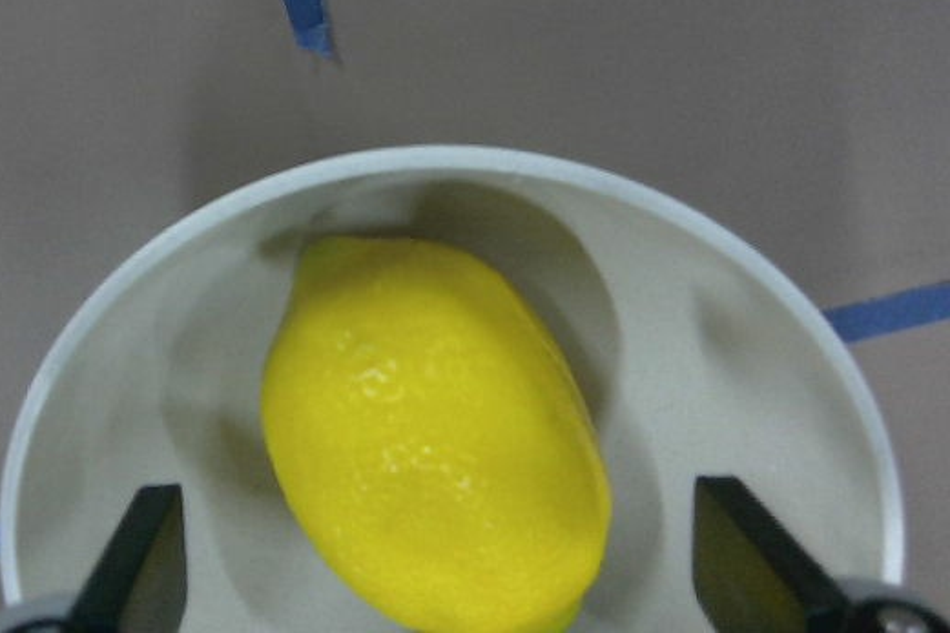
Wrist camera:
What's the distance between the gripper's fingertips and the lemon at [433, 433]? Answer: roughly 22 millimetres
